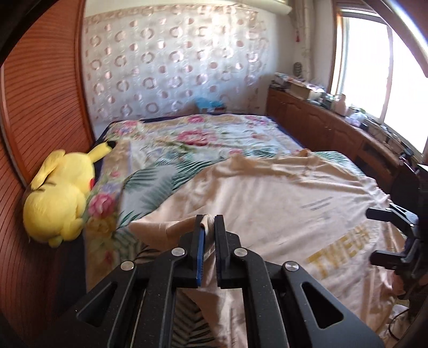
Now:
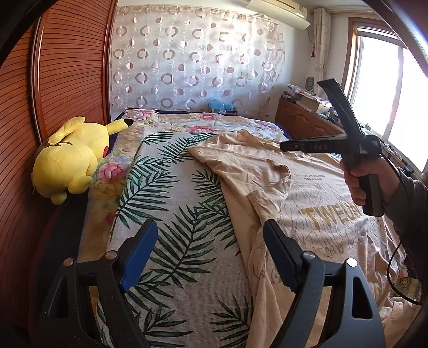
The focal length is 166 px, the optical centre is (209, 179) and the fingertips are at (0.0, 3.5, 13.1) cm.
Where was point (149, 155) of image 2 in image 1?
[133, 210]
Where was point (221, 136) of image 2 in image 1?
[213, 169]
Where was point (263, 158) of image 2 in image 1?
[263, 190]
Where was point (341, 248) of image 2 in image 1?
[347, 291]
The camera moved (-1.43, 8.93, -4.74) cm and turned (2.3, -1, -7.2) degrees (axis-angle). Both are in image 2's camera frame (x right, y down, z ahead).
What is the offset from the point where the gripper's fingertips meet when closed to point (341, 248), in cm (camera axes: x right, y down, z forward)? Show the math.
Match in image 1: (347, 291)
Lens distortion: too large to triangulate
Depth by eye ≈ 16.8 cm
Right of the camera ≈ 19.2 cm
Down from the camera ≈ 10.1 cm
From the fingertips = (right, down, depth) - fingertips = (19.2, 10.1, 16.8) - (0.0, 3.5, 13.1) = (19.2, 6.6, 3.7) cm
Between the fingers? no
